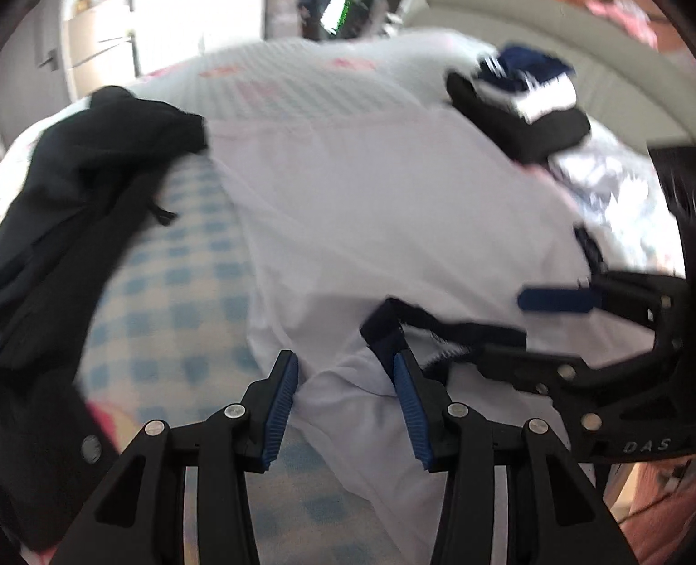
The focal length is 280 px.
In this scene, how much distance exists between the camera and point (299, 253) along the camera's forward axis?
161 millimetres

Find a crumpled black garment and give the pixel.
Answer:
[78,189]

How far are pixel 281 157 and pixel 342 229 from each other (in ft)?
0.36

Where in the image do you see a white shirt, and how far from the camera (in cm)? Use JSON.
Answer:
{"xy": [373, 221], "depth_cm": 18.7}

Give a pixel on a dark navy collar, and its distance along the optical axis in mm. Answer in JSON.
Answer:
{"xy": [386, 325], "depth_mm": 126}

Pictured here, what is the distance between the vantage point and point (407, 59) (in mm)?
623

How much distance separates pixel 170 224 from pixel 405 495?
216 millimetres

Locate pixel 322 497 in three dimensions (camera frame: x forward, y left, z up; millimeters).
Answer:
(87, 10, -86)

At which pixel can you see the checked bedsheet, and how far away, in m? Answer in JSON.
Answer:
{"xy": [178, 280], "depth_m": 0.135}

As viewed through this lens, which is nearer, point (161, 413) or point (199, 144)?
point (161, 413)

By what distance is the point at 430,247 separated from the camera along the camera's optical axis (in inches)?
6.97

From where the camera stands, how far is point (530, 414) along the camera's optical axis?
0.359ft

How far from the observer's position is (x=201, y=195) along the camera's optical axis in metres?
0.20

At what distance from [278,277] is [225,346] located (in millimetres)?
48

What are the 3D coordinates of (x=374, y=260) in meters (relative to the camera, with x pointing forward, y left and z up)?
(0.164, -0.015, 0.013)

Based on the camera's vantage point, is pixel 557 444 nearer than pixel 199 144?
Yes

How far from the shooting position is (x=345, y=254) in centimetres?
16.3

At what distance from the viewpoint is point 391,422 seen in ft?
0.34

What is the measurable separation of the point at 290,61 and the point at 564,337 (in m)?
0.86

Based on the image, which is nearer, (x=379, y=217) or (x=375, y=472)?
(x=375, y=472)

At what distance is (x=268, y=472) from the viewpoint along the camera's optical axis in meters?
0.09
